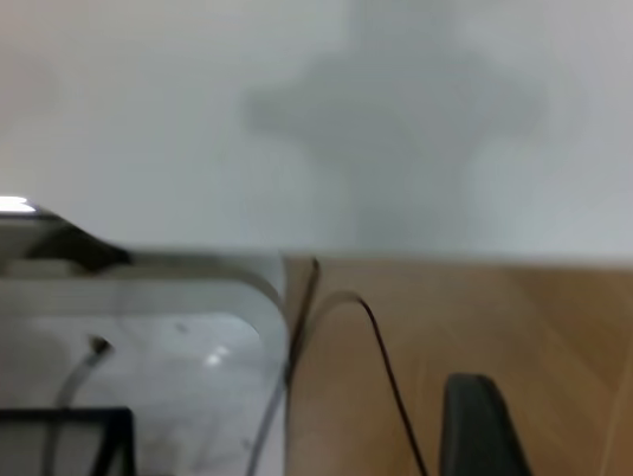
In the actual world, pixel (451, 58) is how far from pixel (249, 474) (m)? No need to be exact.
0.30 metres.
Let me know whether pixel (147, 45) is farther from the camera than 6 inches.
Yes.
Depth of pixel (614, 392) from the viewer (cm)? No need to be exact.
100 centimetres.
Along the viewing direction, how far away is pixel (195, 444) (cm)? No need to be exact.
47 centimetres.
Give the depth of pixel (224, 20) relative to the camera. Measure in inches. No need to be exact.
15 inches.
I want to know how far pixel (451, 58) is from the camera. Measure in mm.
384 millimetres.
